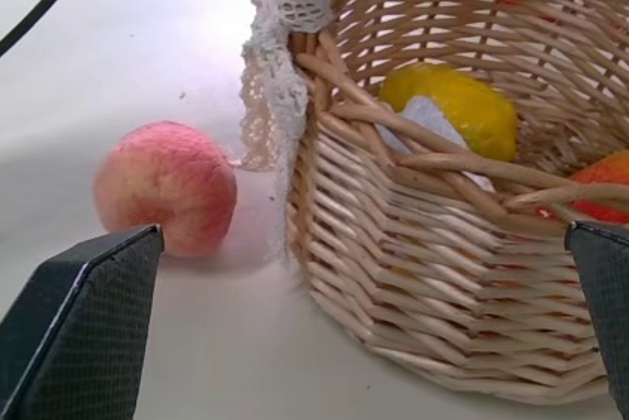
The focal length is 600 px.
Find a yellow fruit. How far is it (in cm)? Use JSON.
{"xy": [451, 102], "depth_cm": 26.9}
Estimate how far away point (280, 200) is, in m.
0.224
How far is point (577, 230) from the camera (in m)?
0.099
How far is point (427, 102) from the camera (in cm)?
25.5
